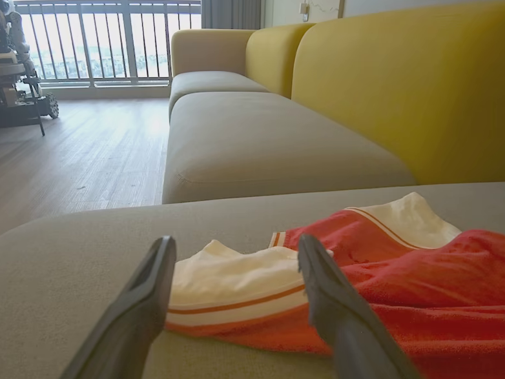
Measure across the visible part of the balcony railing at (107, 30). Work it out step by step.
Real size ≈ 90.2 cm
Opposite edges: (107, 0), (108, 84)
Size in pixels = sqrt((108 - 107)^2 + (84 - 0)^2) = 84 px
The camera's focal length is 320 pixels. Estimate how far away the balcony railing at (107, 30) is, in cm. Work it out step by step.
Distance = focal length * real size / size in pixels = 320 * 90.2 / 84 = 343.6 cm
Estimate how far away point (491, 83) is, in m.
0.612
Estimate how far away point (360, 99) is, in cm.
100.2
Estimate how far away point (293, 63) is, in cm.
168.1
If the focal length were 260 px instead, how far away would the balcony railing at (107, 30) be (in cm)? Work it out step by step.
Distance = focal length * real size / size in pixels = 260 * 90.2 / 84 = 279.2 cm
